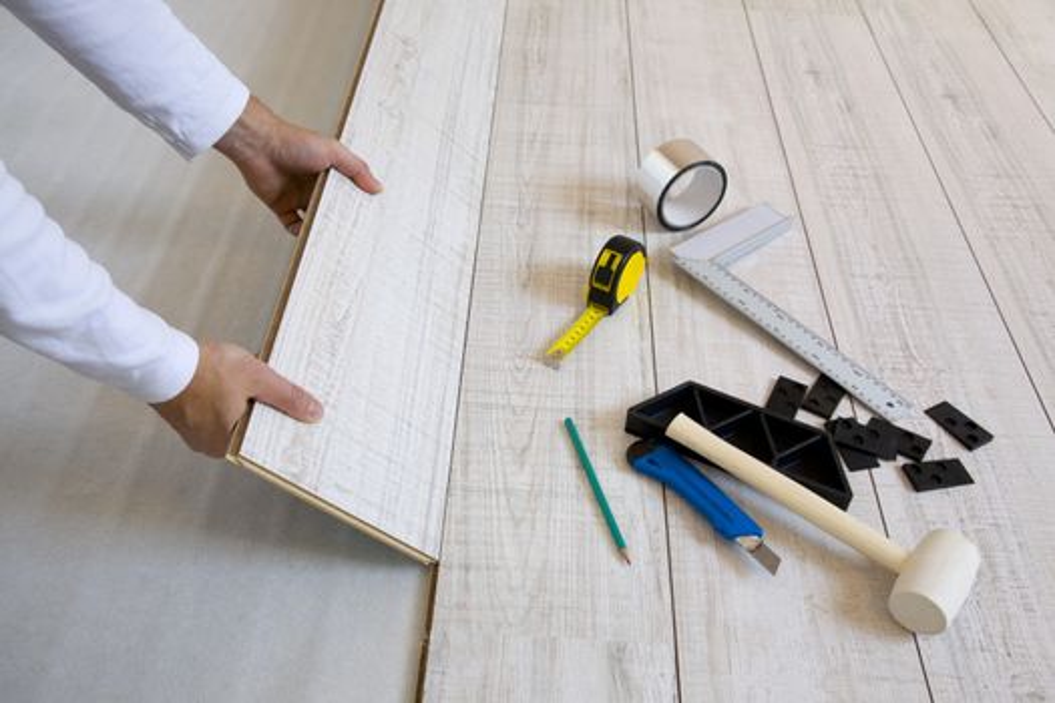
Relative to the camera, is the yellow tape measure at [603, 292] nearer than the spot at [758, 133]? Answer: Yes
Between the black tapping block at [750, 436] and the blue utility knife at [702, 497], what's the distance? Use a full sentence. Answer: Measured point to point, the black tapping block at [750, 436] and the blue utility knife at [702, 497] are 8.3cm apart.
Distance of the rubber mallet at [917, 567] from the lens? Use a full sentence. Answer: In camera coordinates, the rubber mallet at [917, 567] has a depth of 103.1cm.
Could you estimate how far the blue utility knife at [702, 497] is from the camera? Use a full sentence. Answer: From where the picture was taken, the blue utility knife at [702, 497] is about 110.0cm away.
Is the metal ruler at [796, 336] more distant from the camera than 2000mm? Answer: No
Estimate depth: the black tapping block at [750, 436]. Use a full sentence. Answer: The black tapping block at [750, 436] appears at a camera distance of 114.3cm.
